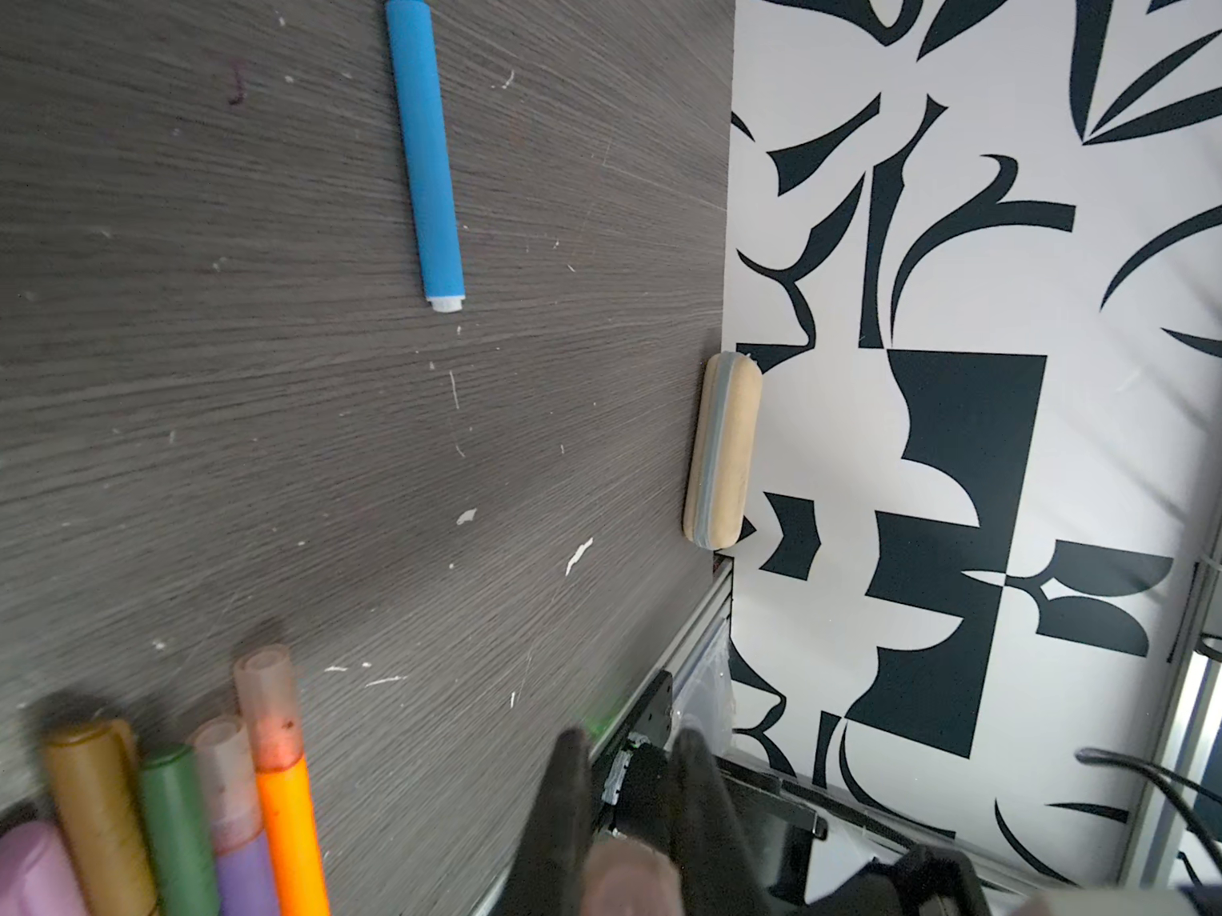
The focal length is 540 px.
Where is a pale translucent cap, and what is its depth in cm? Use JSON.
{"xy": [223, 754], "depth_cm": 16.0}
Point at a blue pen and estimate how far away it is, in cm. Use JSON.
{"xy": [447, 285], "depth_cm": 21.3}
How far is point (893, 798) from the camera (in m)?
0.663
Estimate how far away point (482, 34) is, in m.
0.229
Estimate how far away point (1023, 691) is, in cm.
56.7
